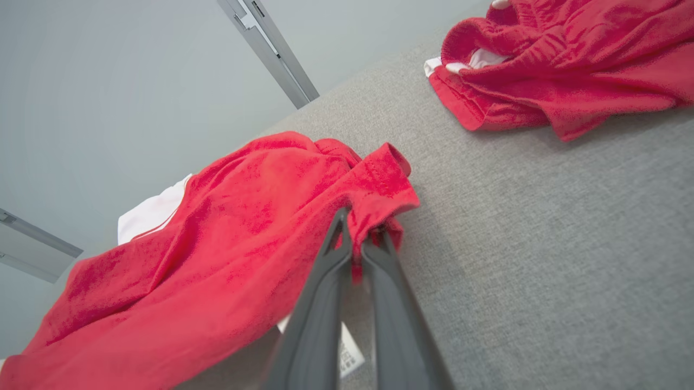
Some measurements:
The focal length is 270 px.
1. If you measured from the camera, would point x=469, y=287 or point x=511, y=183 be closer?
Point x=469, y=287
2. Which is closer to the camera if you compare point x=166, y=62 and point x=556, y=168?
Point x=556, y=168
3. How far from the camera would you say point x=469, y=143 is (cm)?
Roughly 18.6 centimeters
4. Give me the direct distance from point x=469, y=287 to point x=381, y=77. (Unit: cm)
Roughly 27.0 centimeters
